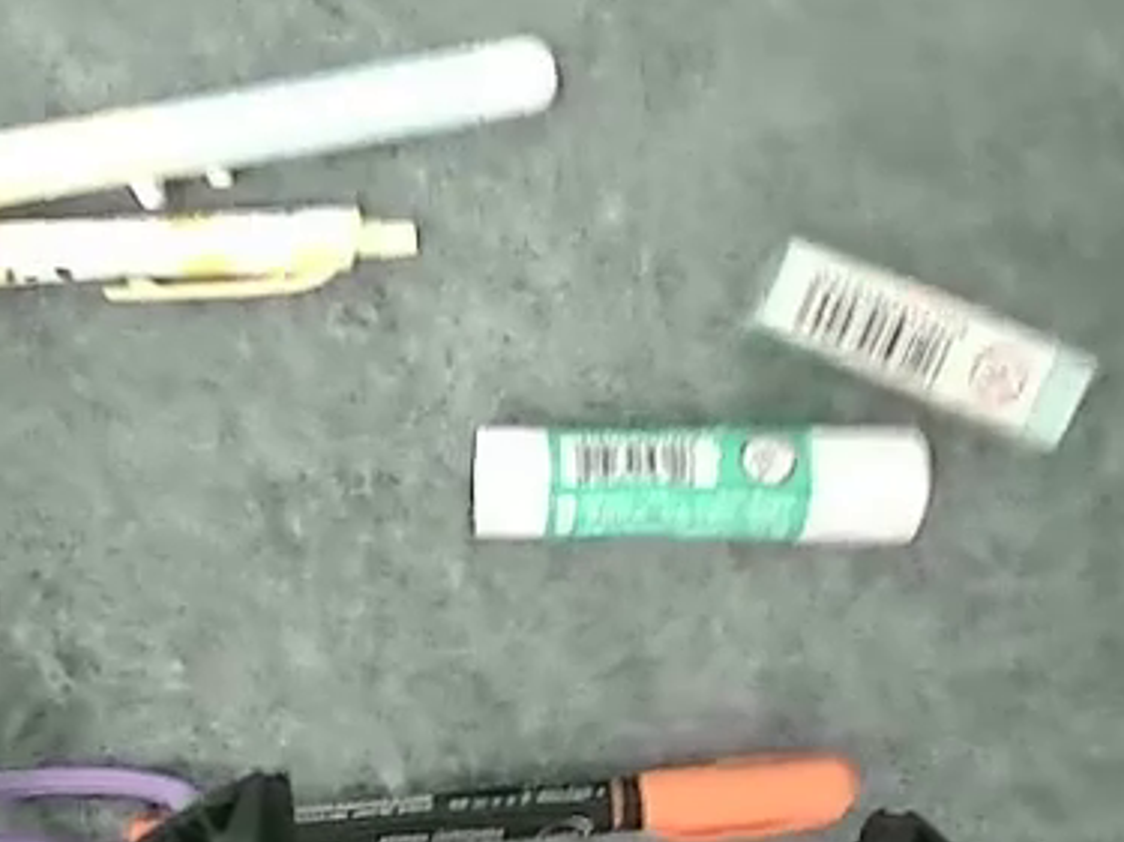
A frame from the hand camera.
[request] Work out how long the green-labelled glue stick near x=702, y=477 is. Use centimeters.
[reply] approx. 8.3 cm
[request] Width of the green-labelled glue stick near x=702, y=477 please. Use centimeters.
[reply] approx. 2.1 cm
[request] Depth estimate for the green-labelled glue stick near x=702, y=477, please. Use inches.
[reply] approx. 9.6 in
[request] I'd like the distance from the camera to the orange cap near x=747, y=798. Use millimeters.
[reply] approx. 257 mm
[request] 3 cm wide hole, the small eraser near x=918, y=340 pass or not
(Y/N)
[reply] Y
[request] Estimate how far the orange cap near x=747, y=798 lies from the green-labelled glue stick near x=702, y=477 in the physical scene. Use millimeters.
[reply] approx. 62 mm
